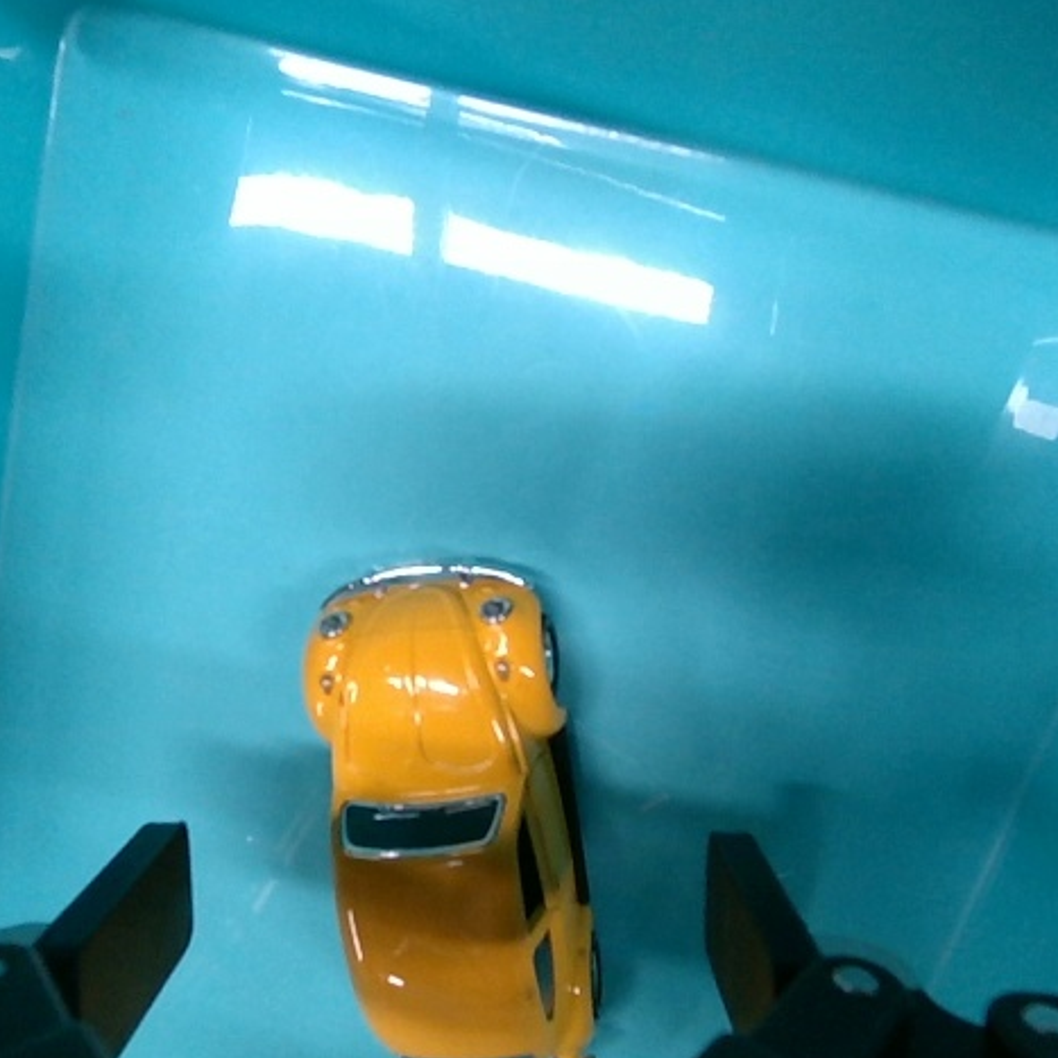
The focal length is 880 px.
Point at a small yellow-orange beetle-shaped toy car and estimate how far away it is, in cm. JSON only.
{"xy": [451, 823], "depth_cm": 15.4}
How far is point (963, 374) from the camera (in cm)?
15.8
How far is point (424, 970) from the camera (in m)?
0.155
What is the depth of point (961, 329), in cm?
15.7
